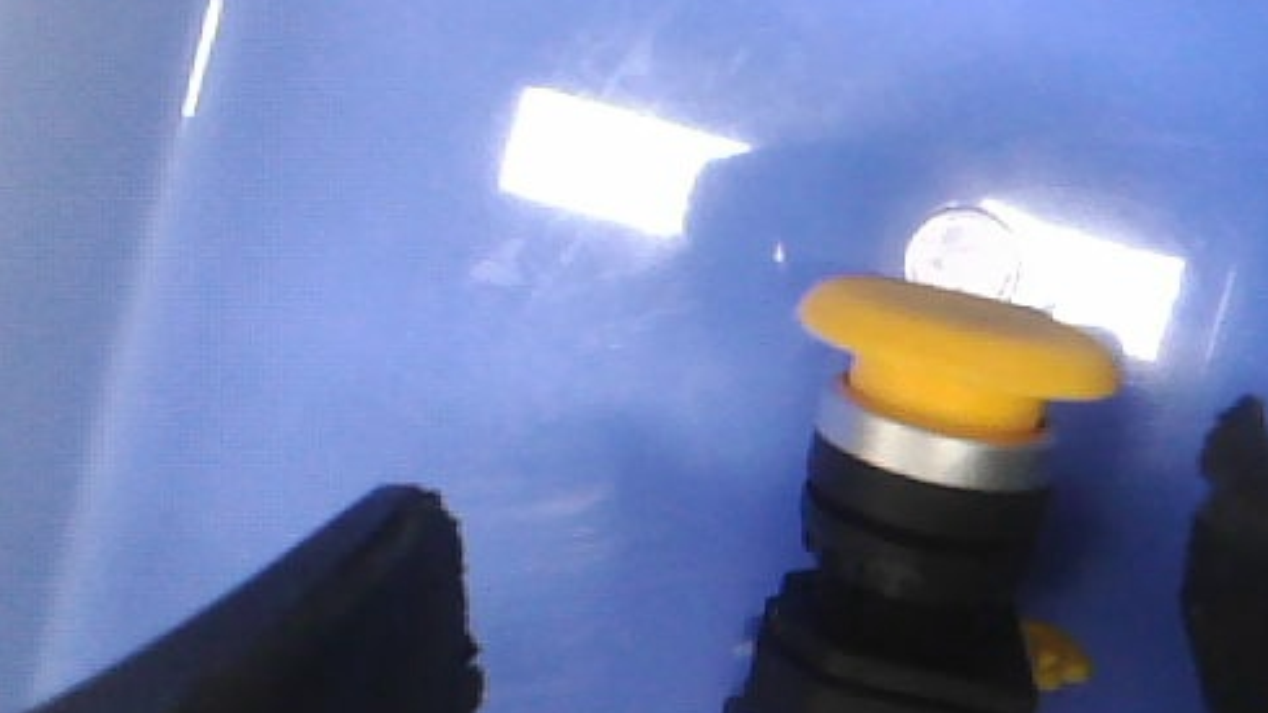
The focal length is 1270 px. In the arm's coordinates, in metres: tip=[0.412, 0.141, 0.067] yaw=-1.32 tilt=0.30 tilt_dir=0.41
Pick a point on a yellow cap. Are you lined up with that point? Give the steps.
Yellow cap: pixel (958, 364)
Where the gripper would land: (825, 555)
Gap right in the picture ≈ 0.014 m
Gap up in the picture ≈ 0.022 m
Picture right, in the arm's axes = (cos(yaw), sin(yaw)) = (cos(-1.32), sin(-1.32)) = (0.248, -0.969)
Picture up, in the arm's axes = (-sin(yaw), cos(yaw)) = (0.969, 0.248)
Move = gap right · picture right + gap up · picture up = 0.014 · (0.248, -0.969) + 0.022 · (0.969, 0.248) = (0.025, -0.008) m
New position = tip + move = (0.412, 0.141) + (0.025, -0.008) = (0.437, 0.133) m
Length of the move = √(0.025² + (-0.008)²) = 0.026 m
Lined up (within 0.02 m)? 0.026 ≥ 0.02, so no
